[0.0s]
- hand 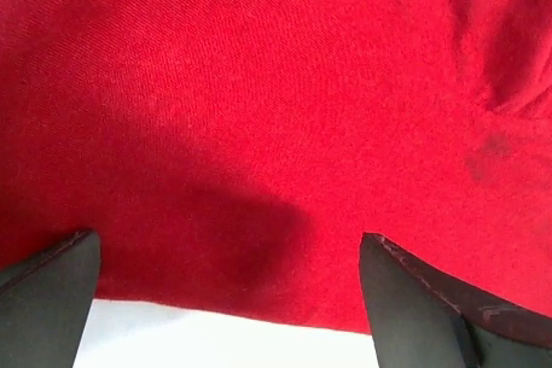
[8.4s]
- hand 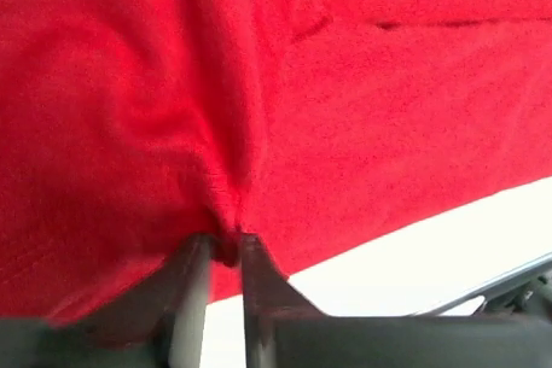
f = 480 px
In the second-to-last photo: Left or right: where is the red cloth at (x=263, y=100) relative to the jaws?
Right
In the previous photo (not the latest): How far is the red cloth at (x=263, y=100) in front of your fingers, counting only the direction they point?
Approx. 29 millimetres
